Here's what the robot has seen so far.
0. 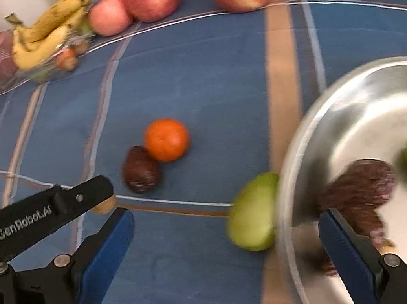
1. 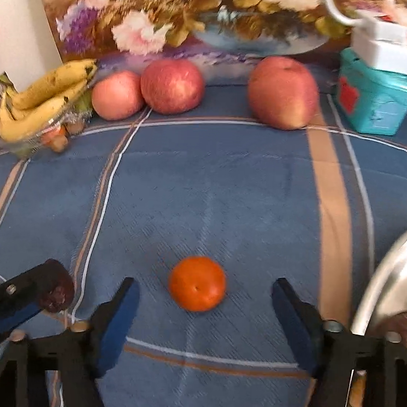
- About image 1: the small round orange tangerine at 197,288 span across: 3.8 cm
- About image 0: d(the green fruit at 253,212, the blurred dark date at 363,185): 7.1 cm
